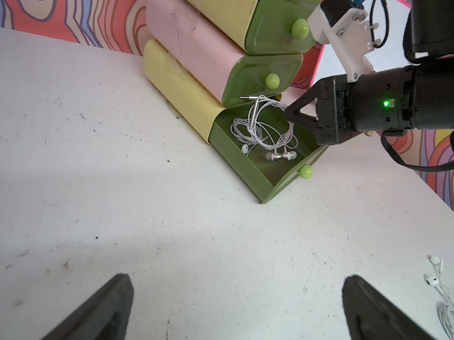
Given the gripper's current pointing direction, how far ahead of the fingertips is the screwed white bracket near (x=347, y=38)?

0.205 m from the fingertips.

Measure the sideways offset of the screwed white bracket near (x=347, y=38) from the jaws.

0.116 m to the right.

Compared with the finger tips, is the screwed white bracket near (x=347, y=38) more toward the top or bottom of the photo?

The screwed white bracket near (x=347, y=38) is nearer the top of the photo than the finger tips.

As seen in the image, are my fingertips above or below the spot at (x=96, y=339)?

The fingertips appear above the spot at (x=96, y=339) in the image.

